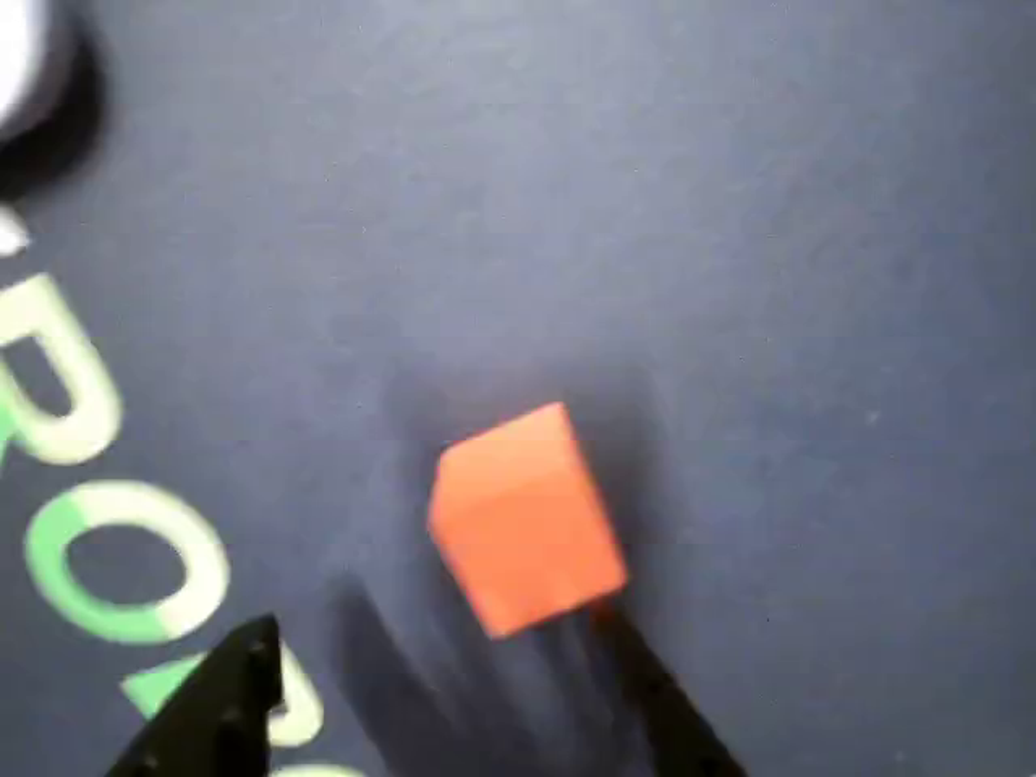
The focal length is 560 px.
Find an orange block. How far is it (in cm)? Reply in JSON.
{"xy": [520, 526], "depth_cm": 7.8}
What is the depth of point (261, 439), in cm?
10.3
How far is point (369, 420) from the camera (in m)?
0.10
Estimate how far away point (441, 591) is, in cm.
11.7
